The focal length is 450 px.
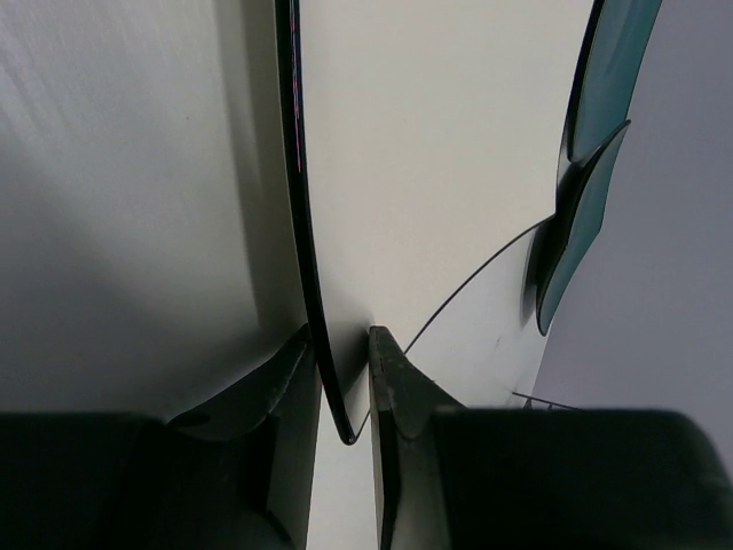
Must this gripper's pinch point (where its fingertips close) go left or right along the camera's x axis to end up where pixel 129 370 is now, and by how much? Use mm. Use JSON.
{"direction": "left", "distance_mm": 46}

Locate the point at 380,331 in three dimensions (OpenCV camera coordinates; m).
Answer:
(0.006, 0.015, 0.134)

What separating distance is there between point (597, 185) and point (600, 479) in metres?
0.44

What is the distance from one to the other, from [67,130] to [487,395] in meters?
0.46

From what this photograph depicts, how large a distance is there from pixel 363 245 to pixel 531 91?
0.14m

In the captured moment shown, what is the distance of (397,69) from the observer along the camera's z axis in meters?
0.14

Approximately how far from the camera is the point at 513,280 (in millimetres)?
375

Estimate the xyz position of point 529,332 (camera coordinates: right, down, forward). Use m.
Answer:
(0.205, 0.062, 0.545)

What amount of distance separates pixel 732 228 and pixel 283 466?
63.4 cm

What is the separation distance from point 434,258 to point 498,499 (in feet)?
0.61

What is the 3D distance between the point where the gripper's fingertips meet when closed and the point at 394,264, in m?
0.04

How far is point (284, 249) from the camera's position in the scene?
0.12m

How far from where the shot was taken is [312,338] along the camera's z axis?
5.07 inches

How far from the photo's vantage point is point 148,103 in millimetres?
82

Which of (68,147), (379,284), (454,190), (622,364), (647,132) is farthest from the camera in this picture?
(622,364)

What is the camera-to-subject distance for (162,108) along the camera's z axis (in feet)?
0.28

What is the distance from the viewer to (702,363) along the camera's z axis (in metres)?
0.65

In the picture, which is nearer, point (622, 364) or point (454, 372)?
point (454, 372)

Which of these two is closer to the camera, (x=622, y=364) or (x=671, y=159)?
(x=671, y=159)

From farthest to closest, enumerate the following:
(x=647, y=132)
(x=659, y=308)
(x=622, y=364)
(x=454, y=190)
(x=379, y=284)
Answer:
(x=622, y=364) → (x=659, y=308) → (x=647, y=132) → (x=454, y=190) → (x=379, y=284)

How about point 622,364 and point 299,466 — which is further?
point 622,364

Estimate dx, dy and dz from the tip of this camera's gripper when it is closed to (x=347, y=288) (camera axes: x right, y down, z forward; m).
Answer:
(0.001, -0.015, 0.005)

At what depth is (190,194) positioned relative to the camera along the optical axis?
0.10 m

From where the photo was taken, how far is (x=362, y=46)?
12.0 cm

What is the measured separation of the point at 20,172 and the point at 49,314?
26mm

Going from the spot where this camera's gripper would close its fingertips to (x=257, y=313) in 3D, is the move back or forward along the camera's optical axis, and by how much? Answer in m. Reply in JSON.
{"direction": "back", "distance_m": 0.024}

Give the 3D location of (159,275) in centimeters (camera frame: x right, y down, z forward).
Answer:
(-4.4, -0.1, 9.7)
